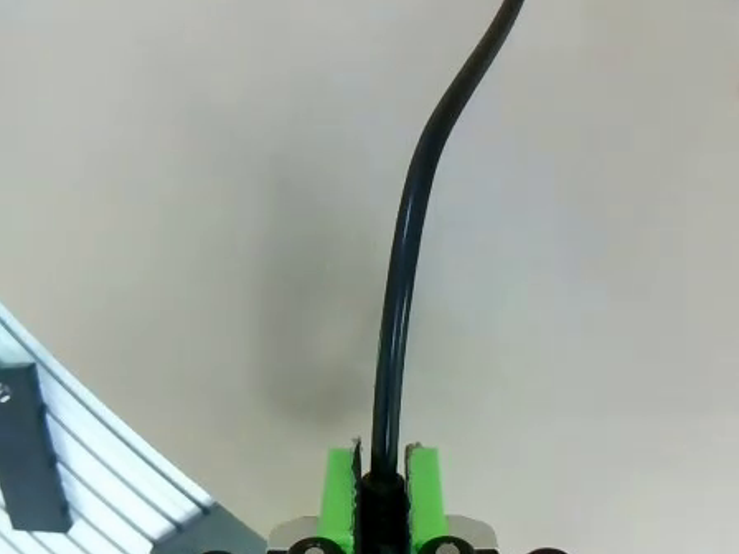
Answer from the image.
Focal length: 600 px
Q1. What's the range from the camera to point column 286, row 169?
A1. The camera is 26.8 cm from point column 286, row 169.

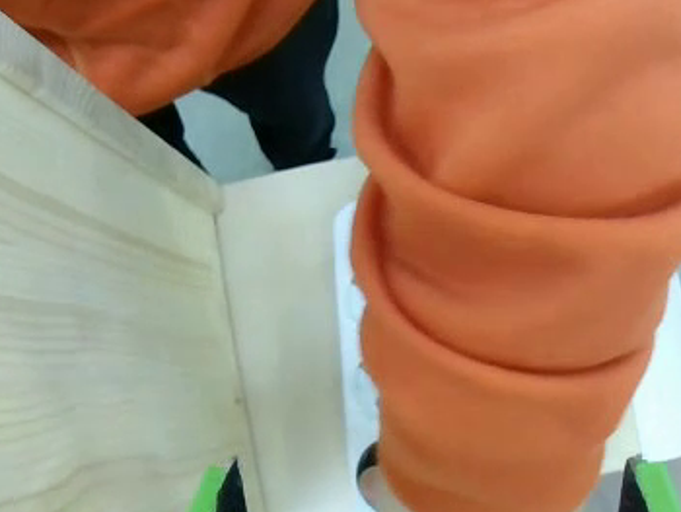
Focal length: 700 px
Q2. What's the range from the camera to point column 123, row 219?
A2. The camera is 27.4 cm from point column 123, row 219.

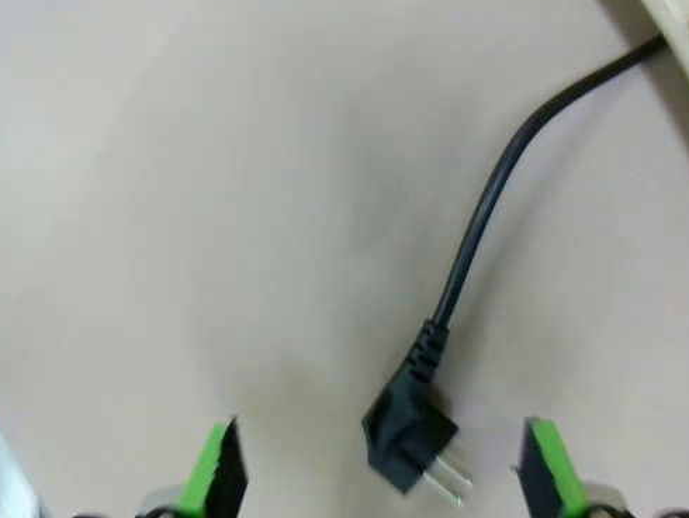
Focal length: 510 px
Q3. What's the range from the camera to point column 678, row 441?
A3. The camera is 19.5 cm from point column 678, row 441.

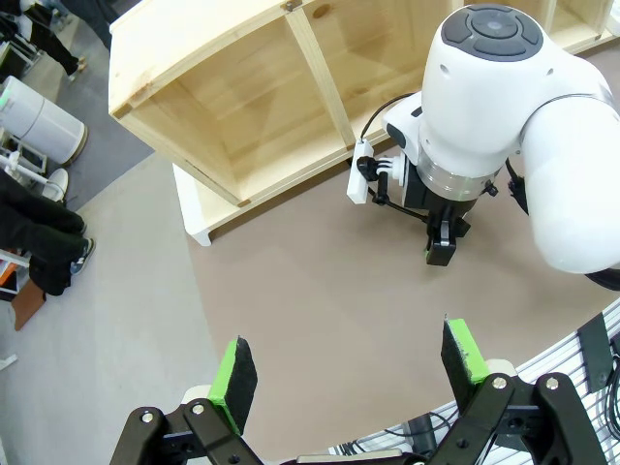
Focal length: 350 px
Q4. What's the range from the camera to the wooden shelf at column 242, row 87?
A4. The camera is 55.8 cm from the wooden shelf at column 242, row 87.

